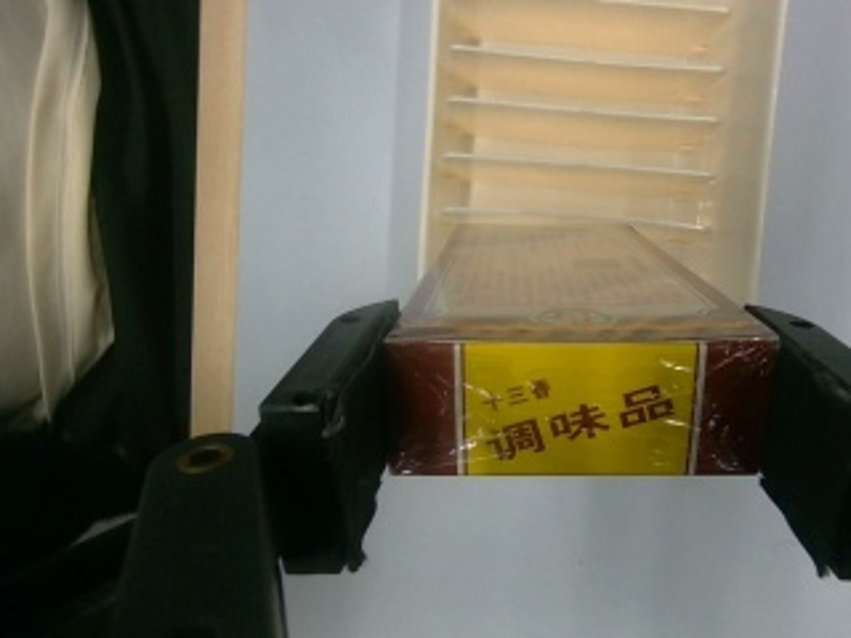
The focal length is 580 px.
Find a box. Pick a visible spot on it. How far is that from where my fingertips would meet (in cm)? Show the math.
Where the fingertips would meet: at (555, 352), depth ≈ 11.2 cm
Box: at (583, 365), depth ≈ 7.3 cm
Forward = object depth - fingertip depth = 7.3 - 11.2 = -3.9 cm
Right of the fingertips ≈ 0.0 cm
Down from the fingertips ≈ -0.1 cm
Distance = √(forward² + right² + down²) = √((-3.9)² + 0.0² + (-0.1)²) = 3.9 cm
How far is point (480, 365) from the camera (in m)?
0.073
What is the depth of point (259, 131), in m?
0.317
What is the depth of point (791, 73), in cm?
31.3
